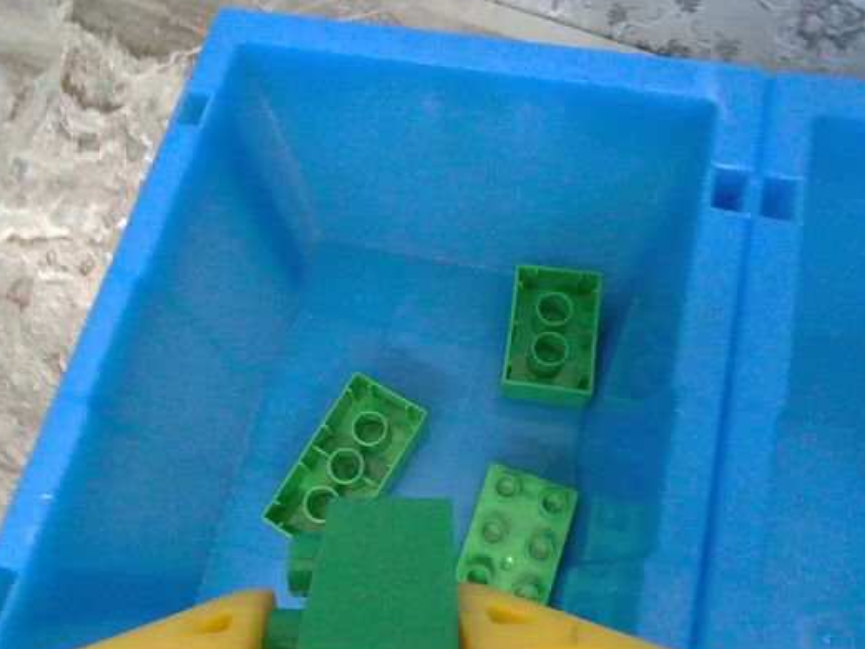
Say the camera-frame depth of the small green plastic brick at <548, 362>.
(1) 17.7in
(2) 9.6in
2
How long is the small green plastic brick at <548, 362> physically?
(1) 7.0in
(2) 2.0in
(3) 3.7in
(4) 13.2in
2
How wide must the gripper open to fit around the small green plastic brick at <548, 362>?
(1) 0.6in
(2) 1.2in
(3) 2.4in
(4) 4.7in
2
